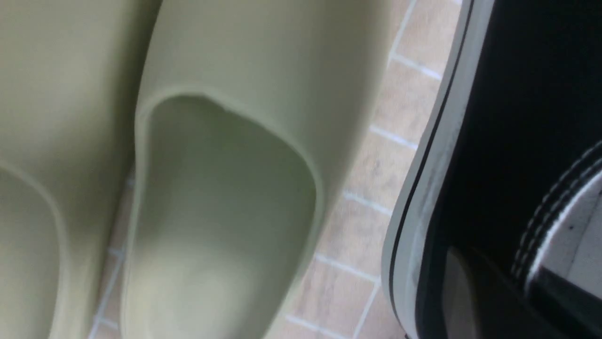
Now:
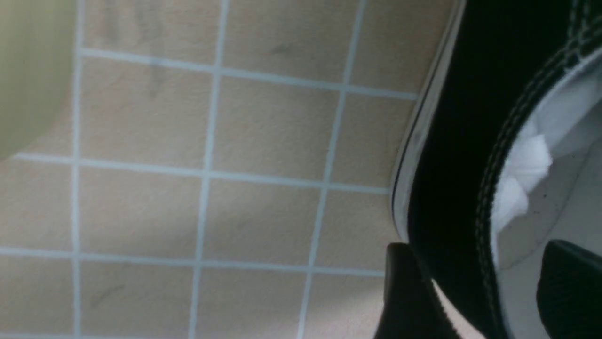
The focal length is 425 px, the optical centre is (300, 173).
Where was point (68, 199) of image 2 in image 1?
out of view
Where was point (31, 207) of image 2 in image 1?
out of view
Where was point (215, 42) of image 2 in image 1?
[360, 320]
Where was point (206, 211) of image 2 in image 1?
out of view
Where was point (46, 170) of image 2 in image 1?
out of view
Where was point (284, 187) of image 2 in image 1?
out of view
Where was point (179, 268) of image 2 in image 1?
out of view
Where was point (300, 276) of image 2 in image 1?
out of view
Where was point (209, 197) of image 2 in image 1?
out of view
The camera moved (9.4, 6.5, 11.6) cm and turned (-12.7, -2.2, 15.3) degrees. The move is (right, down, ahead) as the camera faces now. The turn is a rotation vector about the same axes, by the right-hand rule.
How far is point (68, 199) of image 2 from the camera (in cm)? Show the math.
Same point in image 1: out of view, so can't triangulate
Depth by eye ~ 17.1 cm
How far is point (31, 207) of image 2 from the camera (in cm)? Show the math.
Same point in image 1: out of view, so can't triangulate
Depth by eye ~ 17.0 cm
